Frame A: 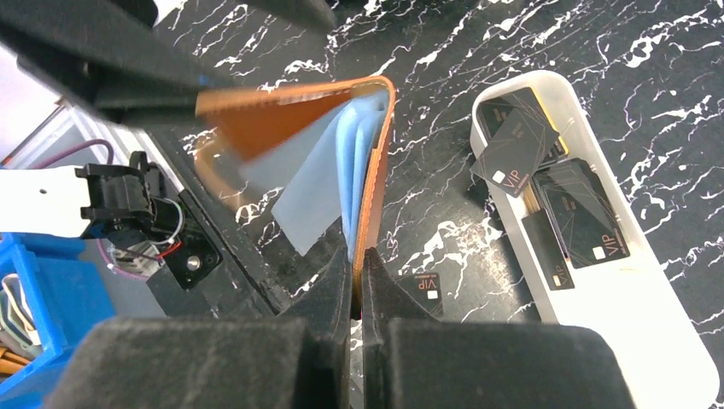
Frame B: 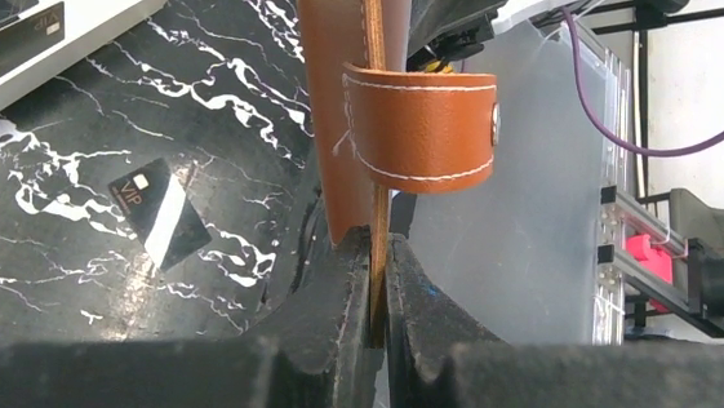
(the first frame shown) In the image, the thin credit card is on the right.
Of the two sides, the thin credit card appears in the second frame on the left.
